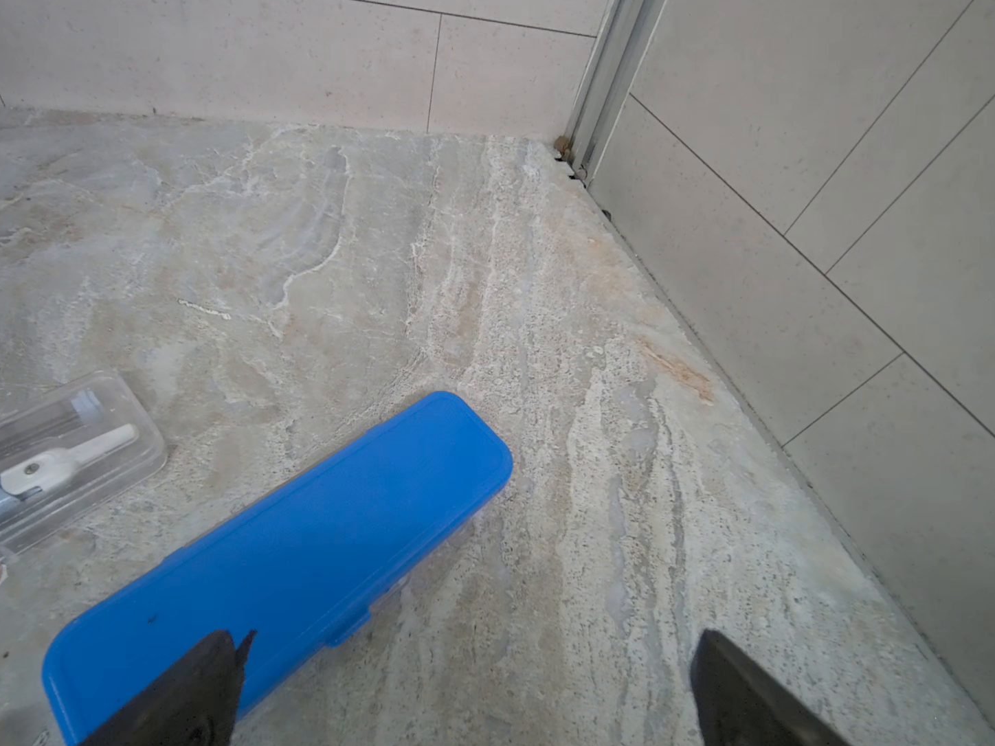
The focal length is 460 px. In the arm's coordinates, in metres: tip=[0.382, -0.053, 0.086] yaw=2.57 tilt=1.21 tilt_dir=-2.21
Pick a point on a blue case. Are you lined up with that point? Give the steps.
Blue case: at (292, 570)
Where the gripper would land if it went straight down: (425, 711)
Gap right in the image ≈ -0.048 m
Gap up in the image ≈ 0.032 m
Image right, in the arm's axes = (cos(yaw), sin(yaw)) = (cos(2.57), sin(2.57)) = (-0.841, 0.541)
Image up, in the arm's axes = (-sin(yaw), cos(yaw)) = (-0.541, -0.841)
Move = gap right × image right + gap up × image up = -0.048 × (-0.841, 0.541) + 0.032 × (-0.541, -0.841) = (0.023, -0.053) m
Target = tip + move = (0.382, -0.053) + (0.023, -0.053) = (0.405, -0.106) m
Length of the move = √(0.023² + (-0.053)²) = 0.058 m
Lined up (within 0.02 m)? 0.058 ≥ 0.02, so no
